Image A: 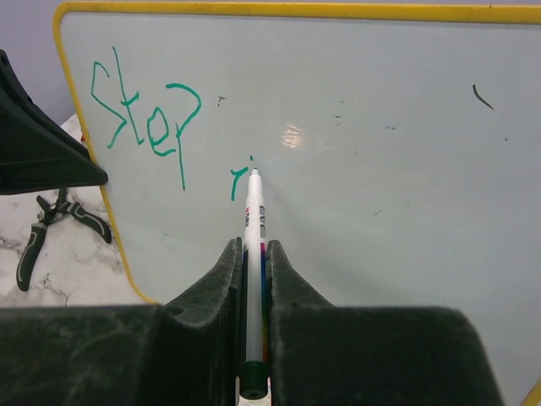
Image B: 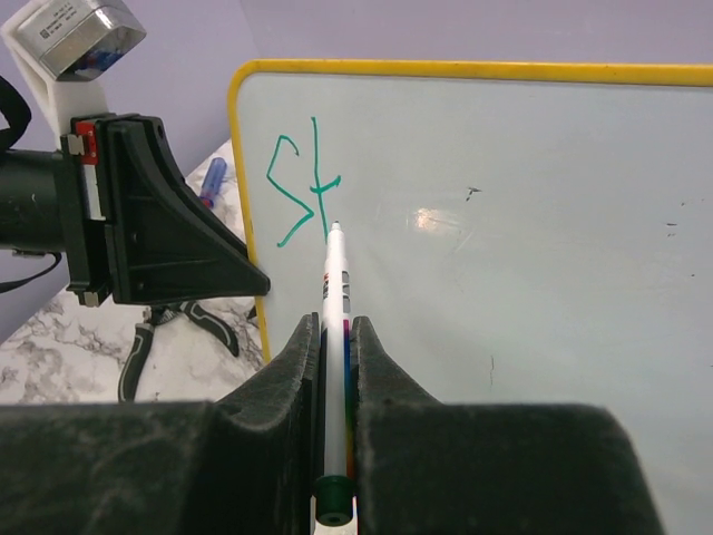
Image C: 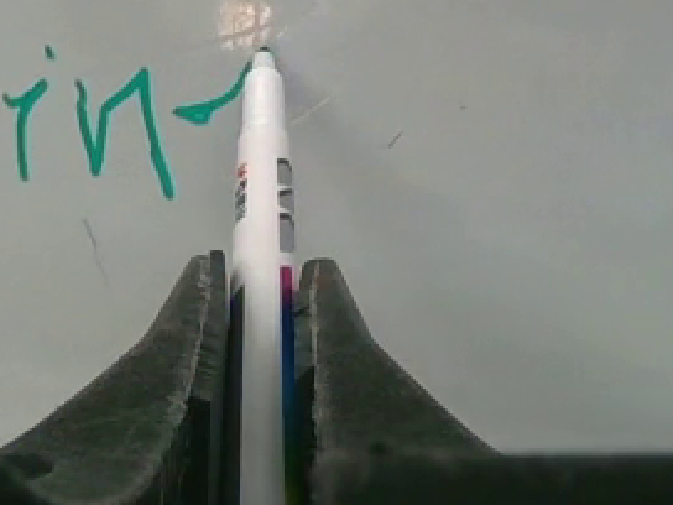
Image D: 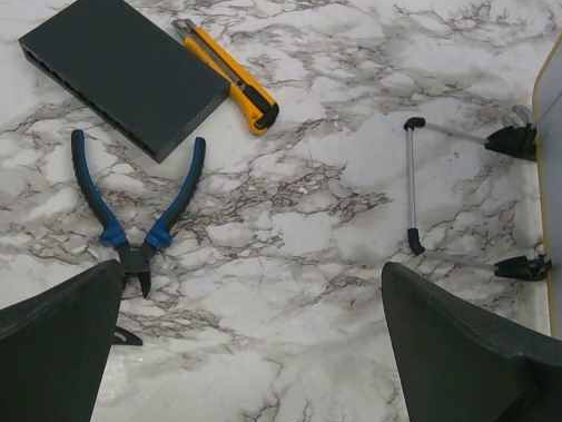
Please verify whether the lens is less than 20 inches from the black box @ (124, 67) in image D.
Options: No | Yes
Yes
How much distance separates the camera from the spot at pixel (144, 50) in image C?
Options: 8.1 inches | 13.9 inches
8.1 inches
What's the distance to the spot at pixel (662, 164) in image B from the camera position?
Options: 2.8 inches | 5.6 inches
5.6 inches
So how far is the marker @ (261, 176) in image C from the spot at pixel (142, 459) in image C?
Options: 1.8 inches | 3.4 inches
3.4 inches
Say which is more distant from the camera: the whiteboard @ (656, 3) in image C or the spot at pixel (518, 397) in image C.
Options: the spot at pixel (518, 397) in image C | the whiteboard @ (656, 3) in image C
the spot at pixel (518, 397) in image C
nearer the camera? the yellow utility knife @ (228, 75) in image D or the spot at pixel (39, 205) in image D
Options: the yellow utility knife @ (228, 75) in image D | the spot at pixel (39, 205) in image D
the spot at pixel (39, 205) in image D
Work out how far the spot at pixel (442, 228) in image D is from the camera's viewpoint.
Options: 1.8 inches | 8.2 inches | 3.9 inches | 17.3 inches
17.3 inches
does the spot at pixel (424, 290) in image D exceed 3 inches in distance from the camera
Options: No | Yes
Yes
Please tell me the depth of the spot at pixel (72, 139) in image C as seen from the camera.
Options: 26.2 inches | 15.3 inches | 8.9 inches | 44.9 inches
8.9 inches
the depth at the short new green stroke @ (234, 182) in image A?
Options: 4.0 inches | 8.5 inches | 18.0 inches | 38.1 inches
8.5 inches
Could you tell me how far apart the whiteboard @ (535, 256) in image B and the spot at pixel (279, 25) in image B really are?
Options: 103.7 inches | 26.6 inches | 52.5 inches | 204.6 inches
26.6 inches
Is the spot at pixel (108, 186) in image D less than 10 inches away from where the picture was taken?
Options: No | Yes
No
